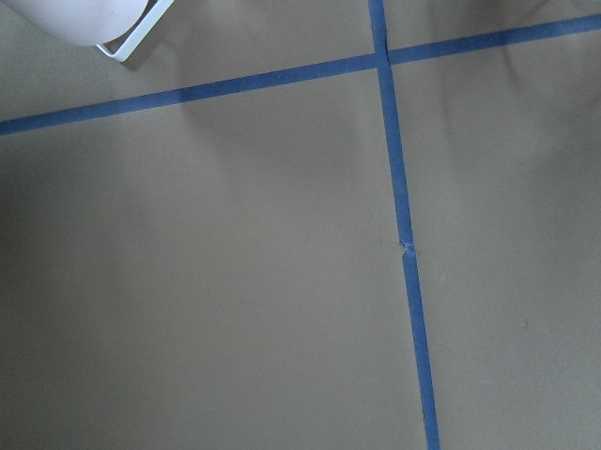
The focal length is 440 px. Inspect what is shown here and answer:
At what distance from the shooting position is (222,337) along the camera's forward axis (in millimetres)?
336

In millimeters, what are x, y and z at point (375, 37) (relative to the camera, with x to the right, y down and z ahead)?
(51, -131, 300)

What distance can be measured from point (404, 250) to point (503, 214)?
0.074 meters

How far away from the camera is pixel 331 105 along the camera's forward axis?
1.011 ft

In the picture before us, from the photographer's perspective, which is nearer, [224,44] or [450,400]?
[224,44]

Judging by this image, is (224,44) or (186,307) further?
(186,307)

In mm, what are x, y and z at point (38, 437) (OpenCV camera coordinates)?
(-217, 173, 358)

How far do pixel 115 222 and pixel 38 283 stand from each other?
3.19 inches

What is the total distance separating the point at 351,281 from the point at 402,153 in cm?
10.0

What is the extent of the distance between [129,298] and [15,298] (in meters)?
0.092

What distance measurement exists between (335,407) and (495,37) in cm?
29.1

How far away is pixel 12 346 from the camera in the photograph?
13.71 inches

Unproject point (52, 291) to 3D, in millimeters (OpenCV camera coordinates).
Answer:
(-194, 50, 340)

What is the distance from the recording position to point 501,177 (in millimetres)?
307

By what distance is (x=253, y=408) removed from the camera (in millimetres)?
342

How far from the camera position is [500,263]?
315mm

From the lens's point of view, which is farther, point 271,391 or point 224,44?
point 271,391

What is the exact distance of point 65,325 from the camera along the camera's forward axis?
343 mm

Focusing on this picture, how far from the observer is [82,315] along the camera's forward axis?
341 millimetres

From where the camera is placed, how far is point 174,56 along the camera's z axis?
1.019 feet

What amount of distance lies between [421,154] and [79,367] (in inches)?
12.22
